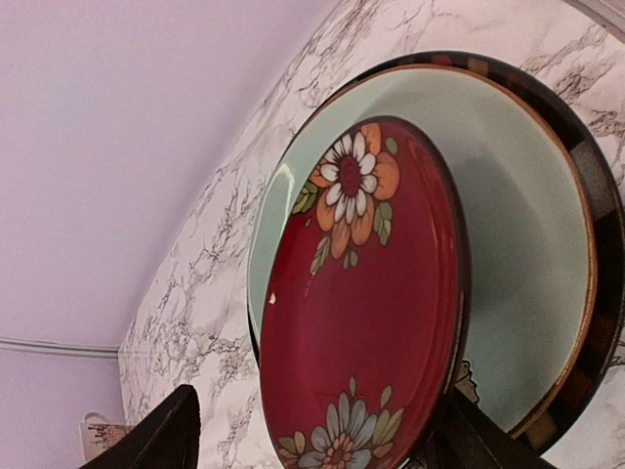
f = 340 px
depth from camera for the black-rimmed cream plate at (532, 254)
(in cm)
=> 9.6 cm
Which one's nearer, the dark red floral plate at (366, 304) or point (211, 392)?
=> The dark red floral plate at (366, 304)
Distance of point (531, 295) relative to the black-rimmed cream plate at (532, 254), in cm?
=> 1.4 cm
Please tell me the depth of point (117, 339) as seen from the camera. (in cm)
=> 84.2 cm
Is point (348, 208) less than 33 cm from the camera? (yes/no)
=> Yes
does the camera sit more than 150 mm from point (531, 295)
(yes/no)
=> No
